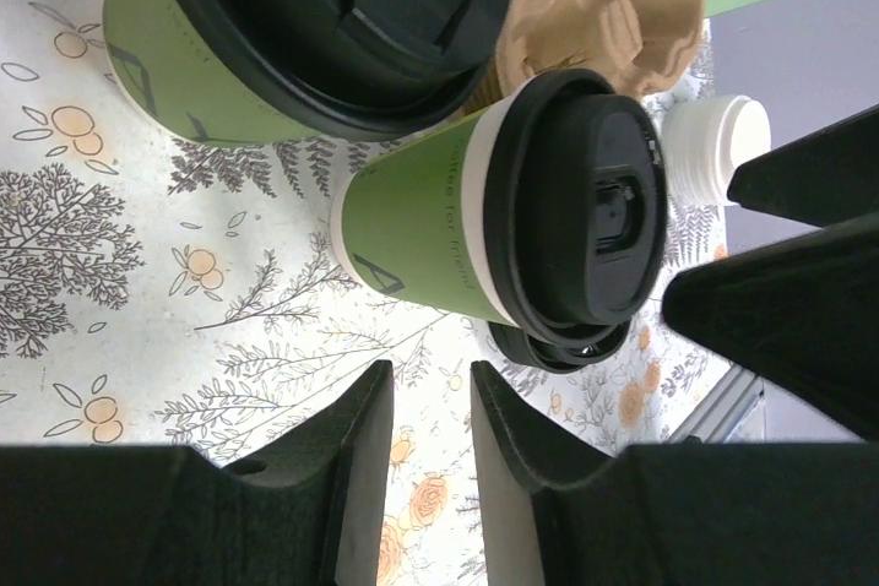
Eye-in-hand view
[request] If something is placed just left of the white cup at pixel (715, 135) in the picture, is it on the side of the white cup at pixel (715, 135) that faces the green cup at pixel (245, 70)?
[reply] Yes.
[request] Would the test x > width / 2 evaluate to true for the white cup at pixel (715, 135)?
[reply] Yes.
